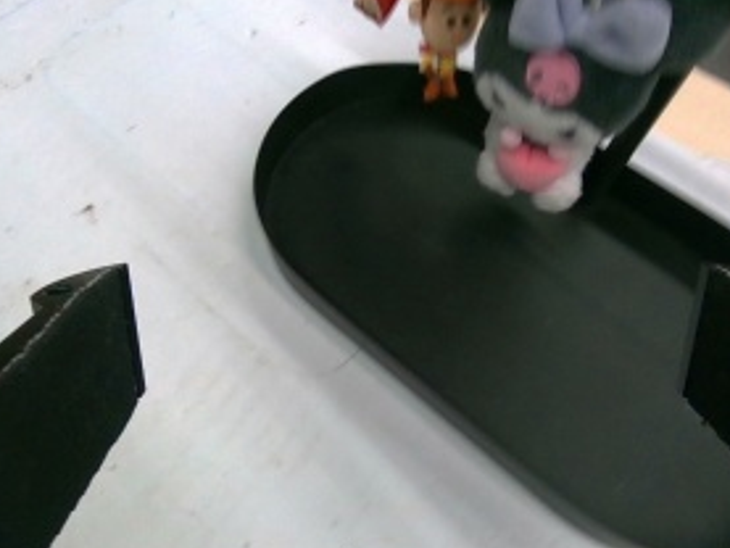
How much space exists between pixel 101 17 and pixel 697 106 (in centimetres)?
39.1

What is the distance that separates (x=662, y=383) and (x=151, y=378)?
23.7cm

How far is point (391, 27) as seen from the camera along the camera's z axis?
1.204 feet

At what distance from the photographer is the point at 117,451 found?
0.827 ft

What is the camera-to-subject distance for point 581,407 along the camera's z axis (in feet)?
0.861

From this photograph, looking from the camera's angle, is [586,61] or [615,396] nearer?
[586,61]

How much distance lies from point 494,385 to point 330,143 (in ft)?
0.522

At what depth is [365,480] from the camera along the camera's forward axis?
0.249m

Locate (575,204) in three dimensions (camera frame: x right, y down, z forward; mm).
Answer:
(112, -37, 308)

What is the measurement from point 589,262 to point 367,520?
0.165m

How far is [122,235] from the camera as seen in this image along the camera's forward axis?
0.985ft

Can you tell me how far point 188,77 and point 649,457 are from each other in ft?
1.058

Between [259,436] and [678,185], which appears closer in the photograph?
[259,436]

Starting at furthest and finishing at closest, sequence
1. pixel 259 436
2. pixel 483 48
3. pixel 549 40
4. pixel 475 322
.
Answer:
pixel 475 322 → pixel 259 436 → pixel 483 48 → pixel 549 40

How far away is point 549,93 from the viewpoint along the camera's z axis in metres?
0.198

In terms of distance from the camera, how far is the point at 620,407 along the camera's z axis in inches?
10.34

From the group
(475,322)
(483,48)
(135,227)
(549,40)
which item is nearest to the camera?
(549,40)

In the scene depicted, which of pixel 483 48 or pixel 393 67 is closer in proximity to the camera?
pixel 483 48

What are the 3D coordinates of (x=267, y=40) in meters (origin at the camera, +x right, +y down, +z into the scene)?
(-0.063, -0.150, 0.362)

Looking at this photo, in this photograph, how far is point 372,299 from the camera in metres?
0.284

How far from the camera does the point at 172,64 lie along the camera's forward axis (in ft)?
1.161

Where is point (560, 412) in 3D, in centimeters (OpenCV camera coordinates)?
(8.8, 6.2, 26.2)

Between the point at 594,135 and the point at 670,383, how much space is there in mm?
130
